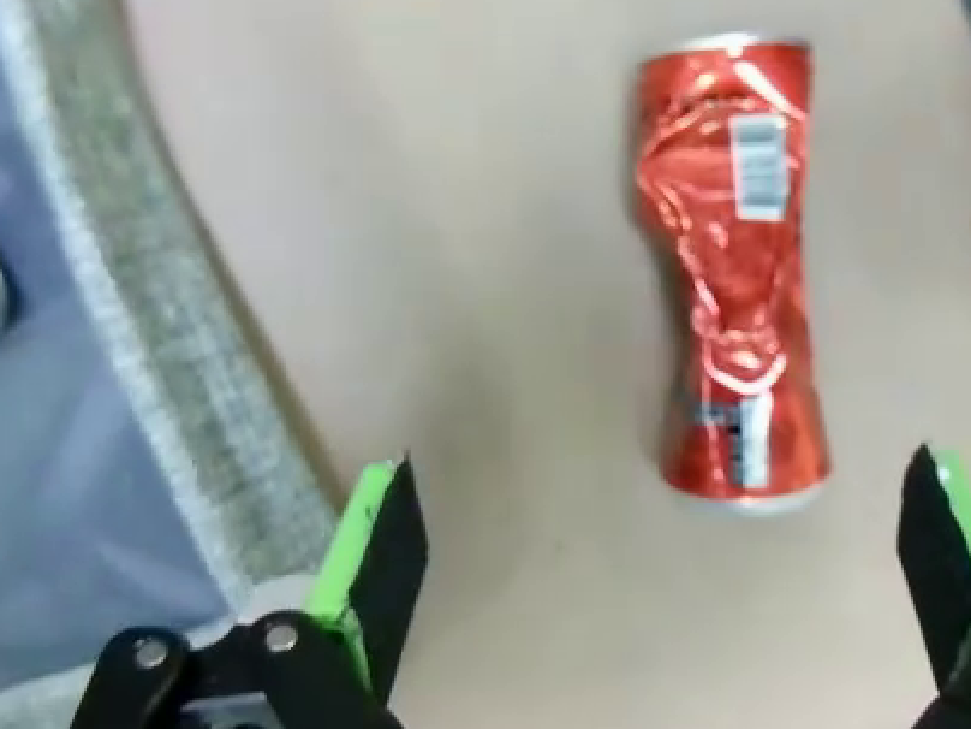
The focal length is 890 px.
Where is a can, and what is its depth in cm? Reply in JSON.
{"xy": [739, 273], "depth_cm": 22.4}
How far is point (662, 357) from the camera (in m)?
0.27
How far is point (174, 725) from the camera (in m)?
0.08
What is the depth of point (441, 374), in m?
0.25
